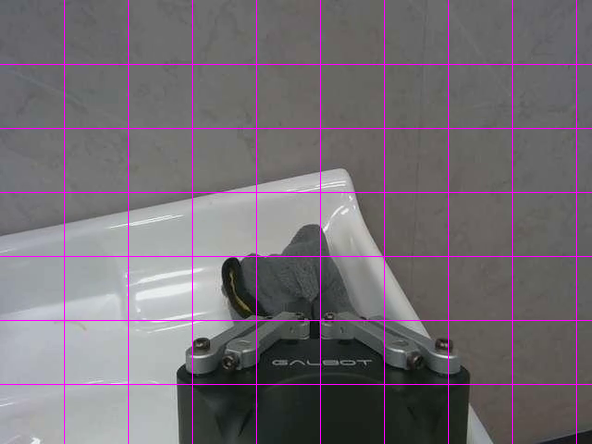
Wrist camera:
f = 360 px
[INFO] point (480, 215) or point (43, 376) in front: point (43, 376)
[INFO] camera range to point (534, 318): 0.530m
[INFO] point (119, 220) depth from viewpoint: 0.315m
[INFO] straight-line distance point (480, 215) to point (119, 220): 0.374m
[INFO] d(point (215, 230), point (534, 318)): 0.495m
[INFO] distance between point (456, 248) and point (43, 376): 0.423m
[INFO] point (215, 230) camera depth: 0.316m
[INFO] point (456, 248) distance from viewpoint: 0.426m
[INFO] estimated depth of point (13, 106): 0.267m
